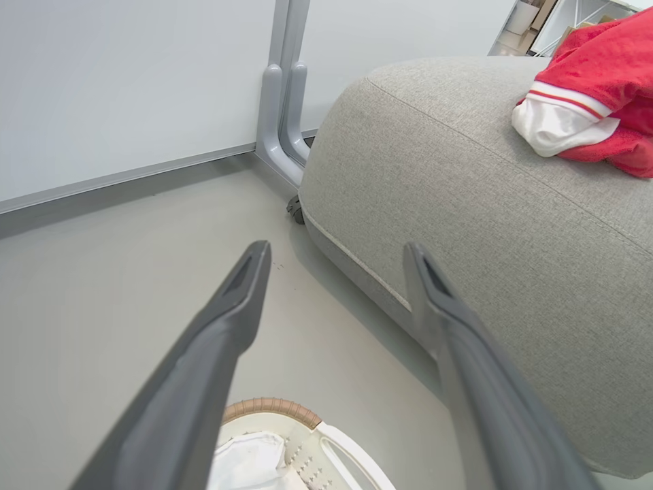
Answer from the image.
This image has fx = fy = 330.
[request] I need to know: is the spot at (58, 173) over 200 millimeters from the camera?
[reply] yes
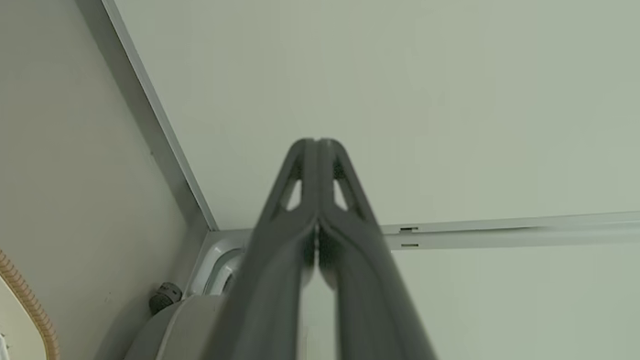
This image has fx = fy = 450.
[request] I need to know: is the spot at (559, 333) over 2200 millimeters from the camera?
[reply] no
